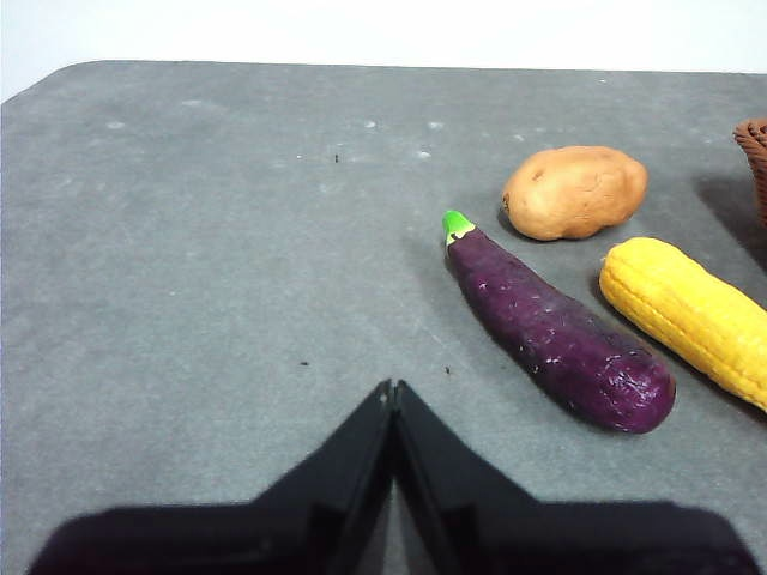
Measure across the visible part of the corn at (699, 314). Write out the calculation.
Real size ≈ 4.3 cm
Edges: (673, 351), (723, 281)
Apparent size = sqrt((723 - 673)^2 + (351 - 281)^2) = 86 px
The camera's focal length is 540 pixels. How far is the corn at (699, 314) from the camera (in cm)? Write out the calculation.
Depth = focal length * real size / apparent size = 540 * 4.3 / 86 = 27.0 cm
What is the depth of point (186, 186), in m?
0.42
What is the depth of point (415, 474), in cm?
9.0
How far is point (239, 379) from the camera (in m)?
0.26
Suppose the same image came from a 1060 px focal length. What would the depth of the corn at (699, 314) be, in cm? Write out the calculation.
Depth = focal length * real size / apparent size = 1060 * 4.3 / 86 = 53.0 cm
